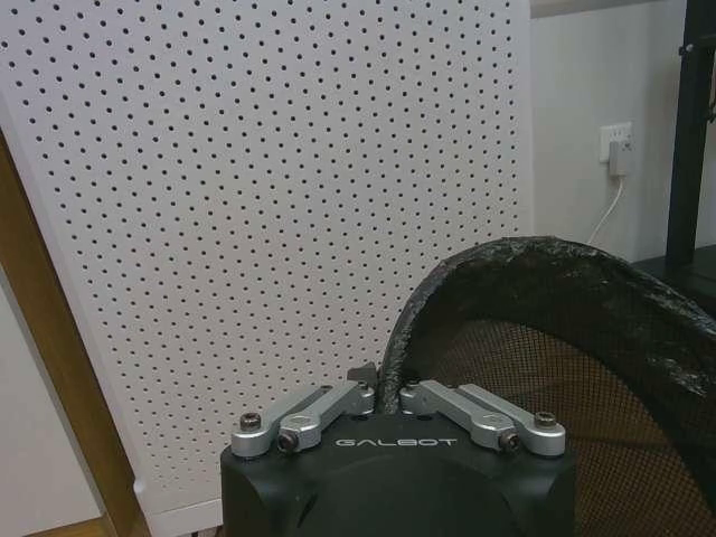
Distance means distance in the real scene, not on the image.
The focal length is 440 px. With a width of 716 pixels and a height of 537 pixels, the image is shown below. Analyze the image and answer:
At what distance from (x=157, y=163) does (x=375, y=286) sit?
0.873 feet

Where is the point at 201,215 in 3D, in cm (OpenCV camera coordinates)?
(-16.3, -6.1, 46.2)

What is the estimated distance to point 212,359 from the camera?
509 mm

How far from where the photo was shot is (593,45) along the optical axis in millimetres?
1017

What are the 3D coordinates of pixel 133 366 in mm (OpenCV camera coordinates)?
(-251, 104, 493)

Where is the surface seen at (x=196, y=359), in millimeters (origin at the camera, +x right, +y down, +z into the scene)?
(-185, 98, 505)

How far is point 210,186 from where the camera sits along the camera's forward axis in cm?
45.5

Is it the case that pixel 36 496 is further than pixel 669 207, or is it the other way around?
pixel 669 207

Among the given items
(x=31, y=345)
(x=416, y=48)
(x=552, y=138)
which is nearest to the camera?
(x=416, y=48)

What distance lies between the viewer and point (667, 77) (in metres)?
1.07

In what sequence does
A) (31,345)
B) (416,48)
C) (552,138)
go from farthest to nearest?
(552,138) > (31,345) > (416,48)

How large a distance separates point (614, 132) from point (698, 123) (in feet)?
0.55

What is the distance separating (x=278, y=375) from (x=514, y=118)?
0.40 metres

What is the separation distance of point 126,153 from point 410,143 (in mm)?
288

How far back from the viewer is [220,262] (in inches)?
18.87

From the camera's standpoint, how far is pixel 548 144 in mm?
1072

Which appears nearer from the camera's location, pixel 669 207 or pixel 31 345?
pixel 31 345

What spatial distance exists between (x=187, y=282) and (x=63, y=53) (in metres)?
0.24

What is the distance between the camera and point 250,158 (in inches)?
17.89

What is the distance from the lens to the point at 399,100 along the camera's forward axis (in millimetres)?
465

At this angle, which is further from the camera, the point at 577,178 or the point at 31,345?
the point at 577,178

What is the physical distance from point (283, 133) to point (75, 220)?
226 millimetres

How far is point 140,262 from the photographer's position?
463 millimetres
